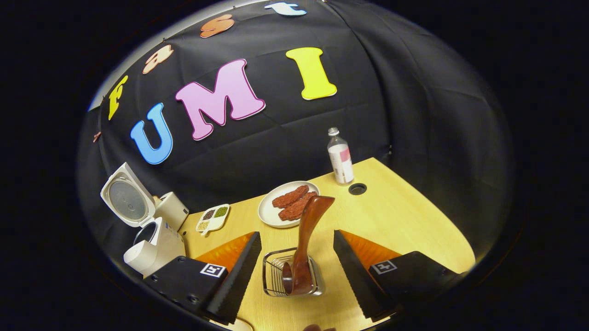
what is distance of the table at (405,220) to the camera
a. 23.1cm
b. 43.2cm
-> a.
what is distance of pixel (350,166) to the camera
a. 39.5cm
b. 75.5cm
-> a.
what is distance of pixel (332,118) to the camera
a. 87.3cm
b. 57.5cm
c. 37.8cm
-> b.
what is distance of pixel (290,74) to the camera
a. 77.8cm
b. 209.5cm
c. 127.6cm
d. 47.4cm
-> d.
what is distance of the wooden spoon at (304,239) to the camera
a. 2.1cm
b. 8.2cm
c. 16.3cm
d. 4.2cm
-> c.
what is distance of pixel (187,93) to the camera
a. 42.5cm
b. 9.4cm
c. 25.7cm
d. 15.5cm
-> a.
